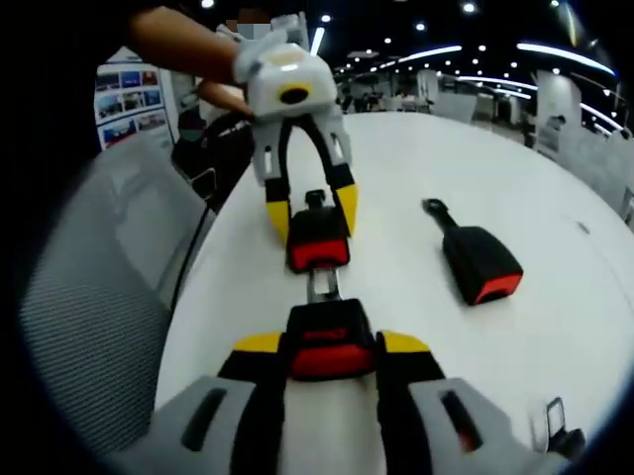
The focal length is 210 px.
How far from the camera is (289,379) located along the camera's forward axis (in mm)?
108

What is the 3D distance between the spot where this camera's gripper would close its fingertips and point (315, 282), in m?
0.053

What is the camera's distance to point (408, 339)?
9.2 centimetres

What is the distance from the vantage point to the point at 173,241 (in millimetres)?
218

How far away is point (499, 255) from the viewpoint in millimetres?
117

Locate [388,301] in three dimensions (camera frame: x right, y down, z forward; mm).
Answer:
(48, 43, 144)

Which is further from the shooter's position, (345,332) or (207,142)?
(207,142)

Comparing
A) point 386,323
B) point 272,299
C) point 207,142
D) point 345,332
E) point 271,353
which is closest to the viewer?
point 271,353

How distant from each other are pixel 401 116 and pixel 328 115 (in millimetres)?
1177

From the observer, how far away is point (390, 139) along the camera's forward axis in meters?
0.542

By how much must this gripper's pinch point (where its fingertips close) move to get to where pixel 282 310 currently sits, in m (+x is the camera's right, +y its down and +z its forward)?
(-0.035, -0.010, 0.026)

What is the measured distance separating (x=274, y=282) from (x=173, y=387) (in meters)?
0.130

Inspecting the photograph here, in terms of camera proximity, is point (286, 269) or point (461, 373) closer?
point (461, 373)

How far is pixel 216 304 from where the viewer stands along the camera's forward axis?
0.532ft

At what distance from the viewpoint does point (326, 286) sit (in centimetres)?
16.4

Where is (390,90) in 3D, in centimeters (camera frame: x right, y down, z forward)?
(182.4, -415.7, 439.4)

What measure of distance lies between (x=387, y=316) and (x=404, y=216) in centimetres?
13.1

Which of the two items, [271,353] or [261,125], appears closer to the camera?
[271,353]

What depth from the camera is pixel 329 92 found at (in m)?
0.137

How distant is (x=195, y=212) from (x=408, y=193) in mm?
312

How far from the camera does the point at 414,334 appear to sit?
12.0cm

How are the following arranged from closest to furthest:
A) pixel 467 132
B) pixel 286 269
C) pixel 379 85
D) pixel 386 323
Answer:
1. pixel 386 323
2. pixel 286 269
3. pixel 467 132
4. pixel 379 85

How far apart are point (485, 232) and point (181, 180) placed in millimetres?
392

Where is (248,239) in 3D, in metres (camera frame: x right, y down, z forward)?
(-0.088, -0.003, 0.231)

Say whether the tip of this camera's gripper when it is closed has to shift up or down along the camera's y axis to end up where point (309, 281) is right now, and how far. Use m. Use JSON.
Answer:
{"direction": "up", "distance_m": 0.030}

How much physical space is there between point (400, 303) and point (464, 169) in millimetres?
344

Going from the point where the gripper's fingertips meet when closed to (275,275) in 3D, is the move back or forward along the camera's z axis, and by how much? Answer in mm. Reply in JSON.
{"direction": "forward", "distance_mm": 56}
